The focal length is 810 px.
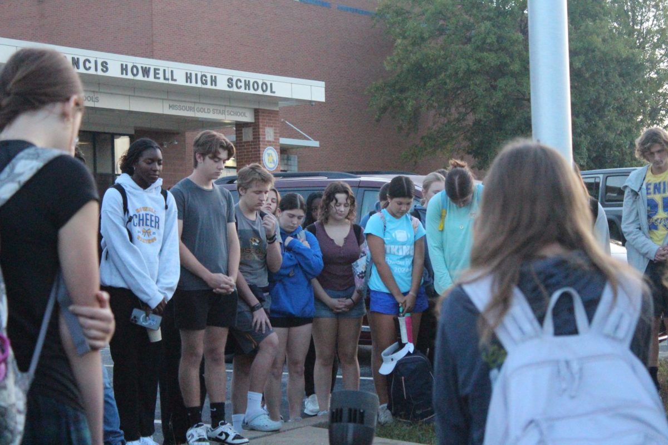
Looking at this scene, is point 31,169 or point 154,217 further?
point 154,217

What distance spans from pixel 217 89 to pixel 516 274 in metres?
17.2

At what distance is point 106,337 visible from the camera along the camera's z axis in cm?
226

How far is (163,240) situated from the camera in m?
5.17

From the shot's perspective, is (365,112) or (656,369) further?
(365,112)

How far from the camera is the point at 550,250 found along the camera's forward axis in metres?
2.11

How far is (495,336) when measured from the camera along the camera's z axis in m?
2.02

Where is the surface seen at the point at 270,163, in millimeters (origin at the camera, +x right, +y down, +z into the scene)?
(-1508, -1401, 19312)

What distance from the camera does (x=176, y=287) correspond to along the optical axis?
5289 mm

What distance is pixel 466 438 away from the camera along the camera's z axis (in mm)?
2205

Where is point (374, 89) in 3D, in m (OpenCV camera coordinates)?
(1.63, -5.37, 32.75)

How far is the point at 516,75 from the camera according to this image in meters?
30.1

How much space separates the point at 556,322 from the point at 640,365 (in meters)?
0.24

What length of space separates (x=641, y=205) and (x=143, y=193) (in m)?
4.10

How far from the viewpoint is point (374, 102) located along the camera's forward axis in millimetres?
32594

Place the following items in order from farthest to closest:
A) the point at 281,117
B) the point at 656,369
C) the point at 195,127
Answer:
the point at 281,117 > the point at 195,127 > the point at 656,369

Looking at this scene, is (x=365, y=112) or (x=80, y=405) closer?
(x=80, y=405)

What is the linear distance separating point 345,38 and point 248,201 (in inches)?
1122

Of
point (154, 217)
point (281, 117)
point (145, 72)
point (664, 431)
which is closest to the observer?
point (664, 431)

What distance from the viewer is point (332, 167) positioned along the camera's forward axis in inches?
1280

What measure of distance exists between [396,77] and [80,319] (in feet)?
101

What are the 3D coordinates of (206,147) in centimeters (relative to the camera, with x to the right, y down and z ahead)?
(-88, -52, 559)

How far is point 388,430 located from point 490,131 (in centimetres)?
2633
